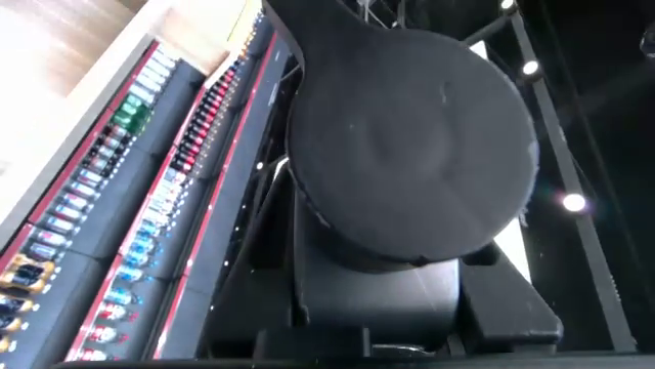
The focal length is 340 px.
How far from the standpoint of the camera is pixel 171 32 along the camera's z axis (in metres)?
0.752

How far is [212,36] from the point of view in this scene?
2.416 ft

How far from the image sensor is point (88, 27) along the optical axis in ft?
2.224

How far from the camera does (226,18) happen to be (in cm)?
76.7

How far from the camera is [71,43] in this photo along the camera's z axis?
0.652 meters

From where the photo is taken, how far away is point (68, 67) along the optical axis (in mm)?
639
